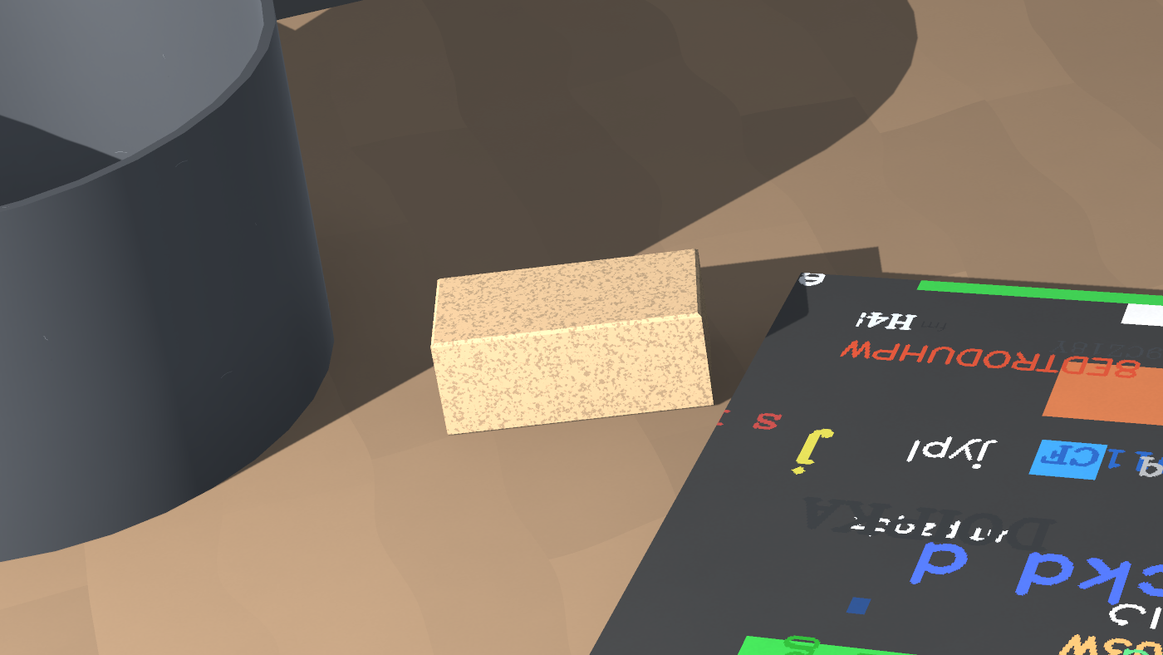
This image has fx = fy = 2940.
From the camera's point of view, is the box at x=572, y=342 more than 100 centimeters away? No.
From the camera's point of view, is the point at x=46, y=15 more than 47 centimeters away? Yes.
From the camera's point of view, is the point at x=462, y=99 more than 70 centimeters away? Yes.
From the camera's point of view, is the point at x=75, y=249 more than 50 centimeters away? Yes.
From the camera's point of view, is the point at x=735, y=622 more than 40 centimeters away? Yes.
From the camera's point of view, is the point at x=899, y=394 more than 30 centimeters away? Yes.
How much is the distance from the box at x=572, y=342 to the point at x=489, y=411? 2.9 centimeters.
